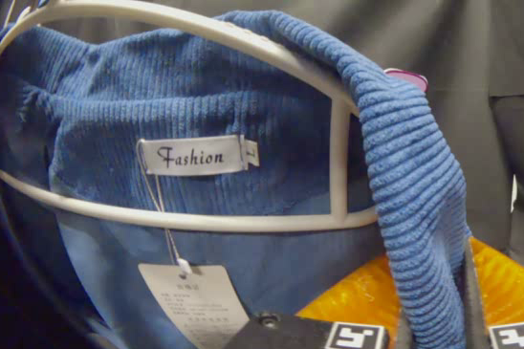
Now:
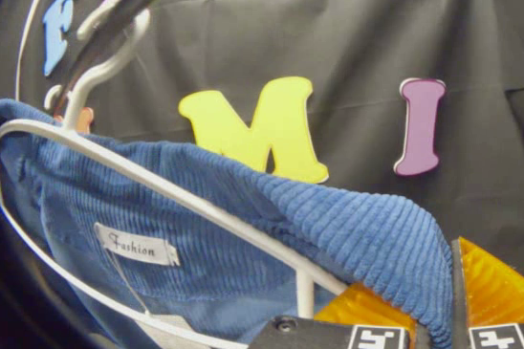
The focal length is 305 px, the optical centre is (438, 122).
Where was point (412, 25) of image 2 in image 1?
[403, 14]
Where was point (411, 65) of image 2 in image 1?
[395, 55]
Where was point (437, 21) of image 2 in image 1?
[429, 15]
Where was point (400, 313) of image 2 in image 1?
on the gripper
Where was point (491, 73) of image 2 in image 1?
[476, 75]
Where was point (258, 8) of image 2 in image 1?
out of view
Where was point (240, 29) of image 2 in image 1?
out of view
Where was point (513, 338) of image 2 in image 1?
on the gripper
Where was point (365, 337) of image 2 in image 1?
on the gripper
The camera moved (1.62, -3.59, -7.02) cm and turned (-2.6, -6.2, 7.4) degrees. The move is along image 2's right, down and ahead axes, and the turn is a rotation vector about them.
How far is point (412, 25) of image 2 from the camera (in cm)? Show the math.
Same point in image 1: (403, 14)
Lens distortion: too large to triangulate
Depth by eye ~ 79.3 cm
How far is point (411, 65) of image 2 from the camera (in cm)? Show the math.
Same point in image 1: (395, 55)
Lens distortion: too large to triangulate
Depth by eye ~ 78.2 cm
